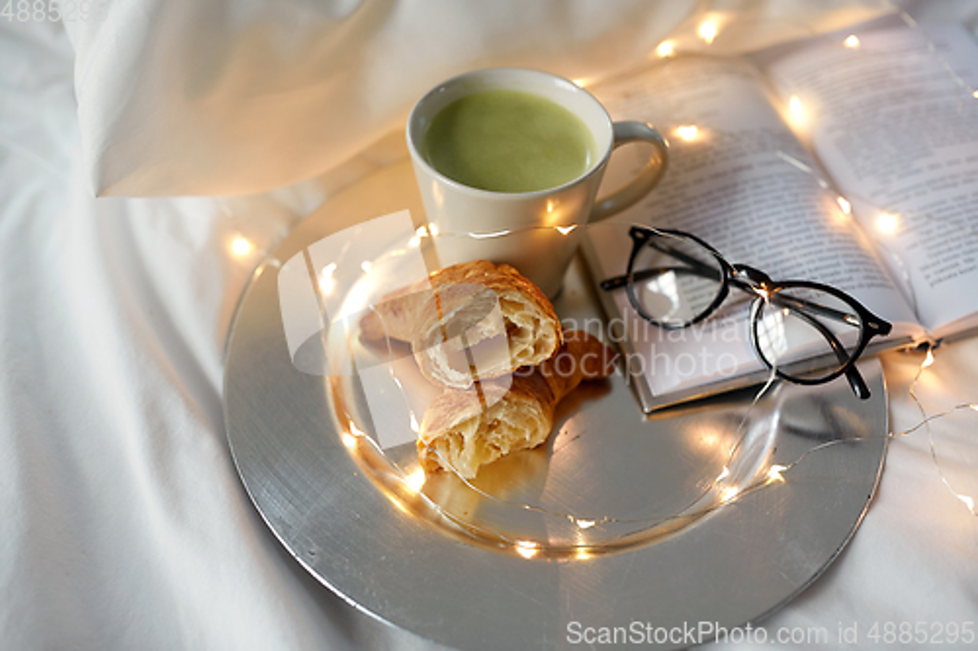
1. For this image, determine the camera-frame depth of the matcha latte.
~41.7 centimeters
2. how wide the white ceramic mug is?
~11.9 centimeters
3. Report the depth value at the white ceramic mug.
~38.2 centimeters
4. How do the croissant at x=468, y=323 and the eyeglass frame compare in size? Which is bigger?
The eyeglass frame
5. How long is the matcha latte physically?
~8.3 centimeters
